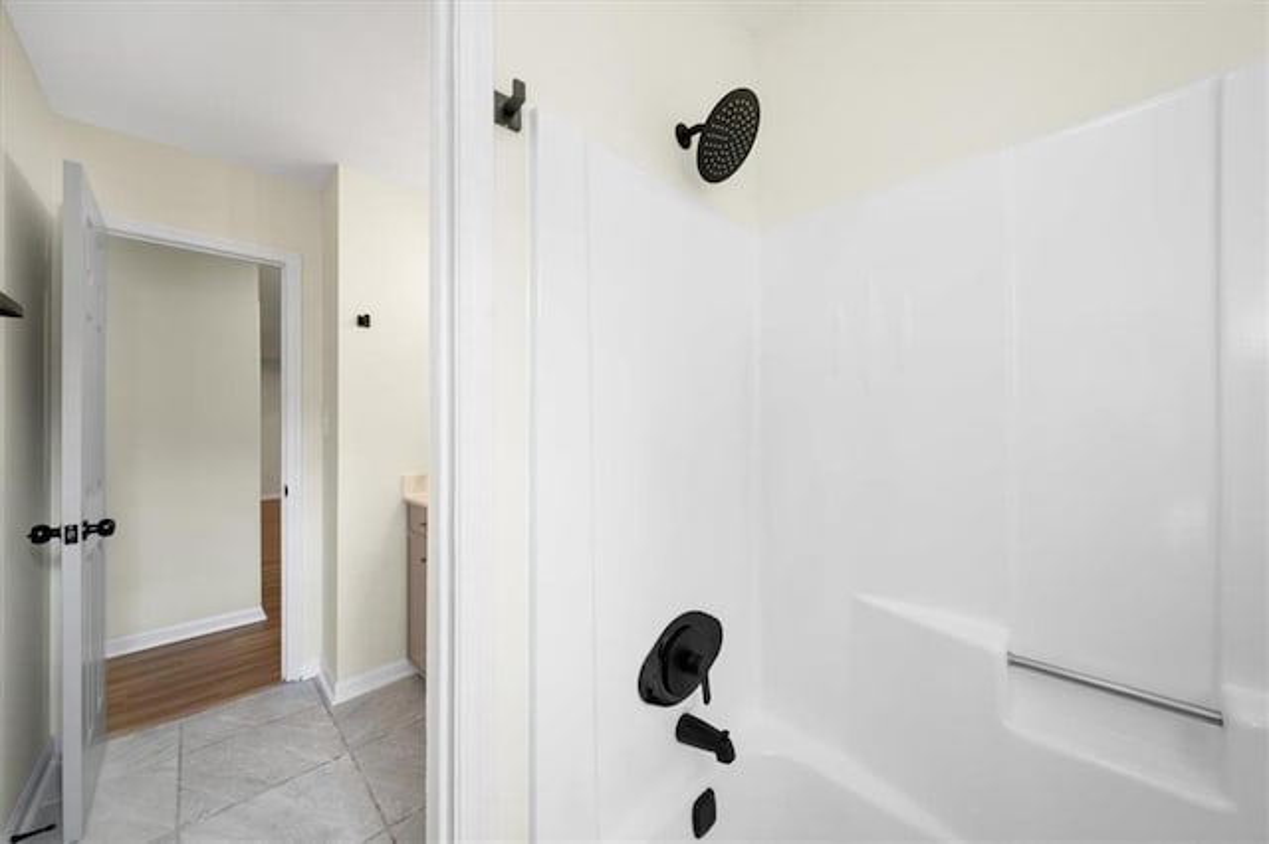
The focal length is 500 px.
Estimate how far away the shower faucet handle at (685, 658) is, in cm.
122.7
